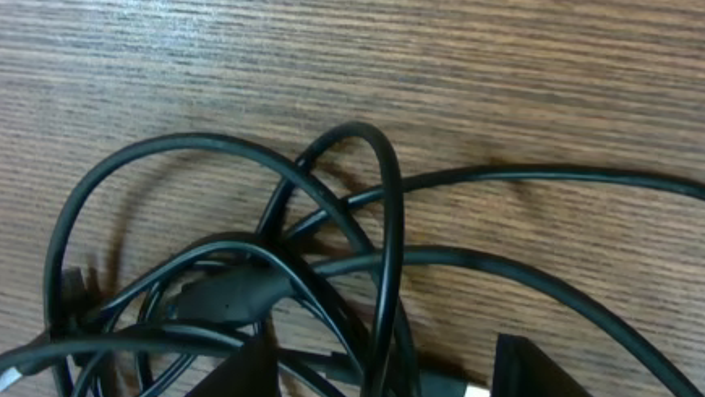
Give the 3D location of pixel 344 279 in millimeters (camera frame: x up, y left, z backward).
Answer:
(-21, 2, -138)

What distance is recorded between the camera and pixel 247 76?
0.440 ft

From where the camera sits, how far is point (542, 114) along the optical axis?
0.116 m

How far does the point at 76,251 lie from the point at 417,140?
0.106 meters

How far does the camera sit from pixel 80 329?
15.2 centimetres

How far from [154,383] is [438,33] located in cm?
11.8

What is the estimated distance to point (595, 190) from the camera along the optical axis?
0.381 ft

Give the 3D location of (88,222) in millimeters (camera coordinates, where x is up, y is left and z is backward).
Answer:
(-7, 75, -157)

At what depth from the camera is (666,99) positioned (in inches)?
4.26

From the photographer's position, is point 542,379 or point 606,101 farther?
point 606,101

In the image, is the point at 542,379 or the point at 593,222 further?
the point at 593,222

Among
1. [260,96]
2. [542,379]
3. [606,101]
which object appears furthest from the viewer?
[260,96]

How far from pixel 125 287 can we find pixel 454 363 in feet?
0.294

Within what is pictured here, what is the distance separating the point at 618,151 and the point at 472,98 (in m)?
0.035

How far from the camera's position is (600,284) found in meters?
0.120

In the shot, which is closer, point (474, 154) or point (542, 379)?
point (542, 379)

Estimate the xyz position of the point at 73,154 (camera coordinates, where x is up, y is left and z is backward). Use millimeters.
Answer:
(13, 78, -153)

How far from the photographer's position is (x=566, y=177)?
11.6 centimetres

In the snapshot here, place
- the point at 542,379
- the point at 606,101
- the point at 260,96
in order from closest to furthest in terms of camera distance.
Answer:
the point at 542,379 → the point at 606,101 → the point at 260,96

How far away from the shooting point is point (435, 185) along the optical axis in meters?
0.124

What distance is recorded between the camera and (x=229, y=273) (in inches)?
5.15

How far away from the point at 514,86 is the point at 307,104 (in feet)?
0.165

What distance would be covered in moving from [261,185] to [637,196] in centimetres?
9.1
